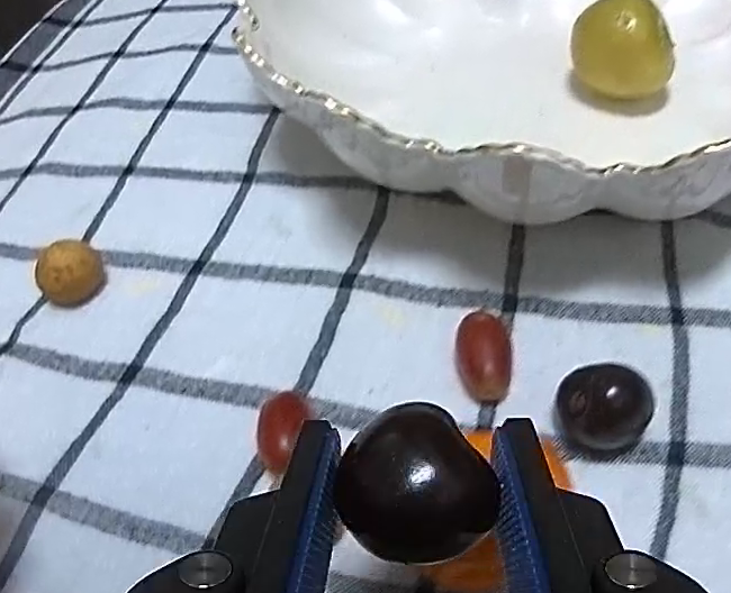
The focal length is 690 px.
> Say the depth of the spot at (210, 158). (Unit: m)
0.312 m
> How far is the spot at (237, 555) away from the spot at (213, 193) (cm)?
23.2 cm
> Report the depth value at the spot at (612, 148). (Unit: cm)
27.2 cm
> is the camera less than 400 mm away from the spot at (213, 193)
yes
